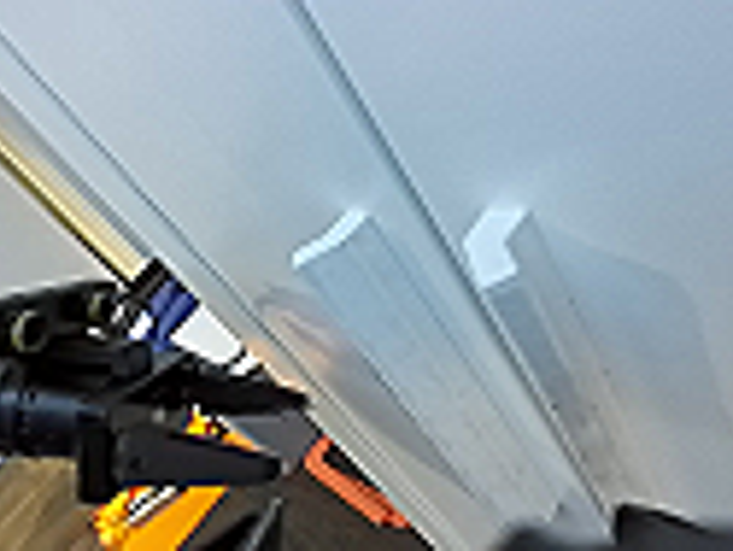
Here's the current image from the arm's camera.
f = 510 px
1. Tell me the distance from the viewpoint to pixel (x=601, y=114).
10.9 cm
2. Tell me the distance from the viewpoint to pixel (x=343, y=84).
15.4 cm
3. Tell me the distance from the viewpoint to pixel (x=431, y=325).
21.3 cm
4. Tell me the distance from the viewpoint to pixel (x=518, y=196).
14.0 cm
5. Tell me the distance from the viewpoint to pixel (x=419, y=354).
21.6 cm
6. Tell me the distance from the viewpoint to pixel (x=413, y=73).
13.4 cm
7. Along the viewing direction, how far away is pixel (x=565, y=55)?
10.5 cm
8. Checking: how far is pixel (x=518, y=196) from pixel (x=431, y=325)?
8.5 cm
